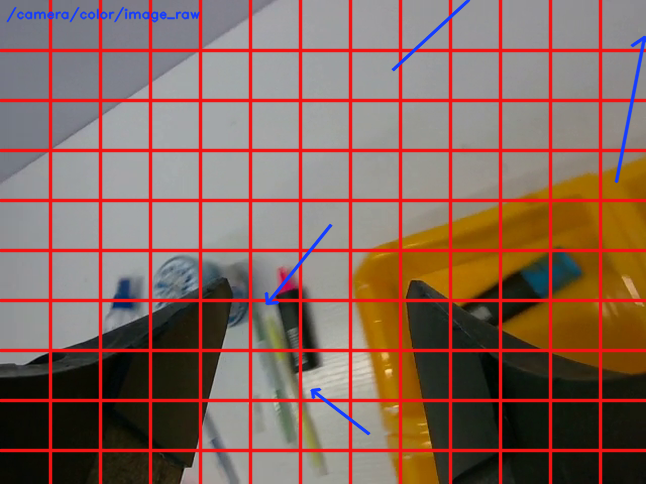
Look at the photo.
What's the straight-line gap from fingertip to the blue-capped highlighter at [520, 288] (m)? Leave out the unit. 0.19
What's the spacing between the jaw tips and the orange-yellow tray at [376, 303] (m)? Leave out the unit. 0.16
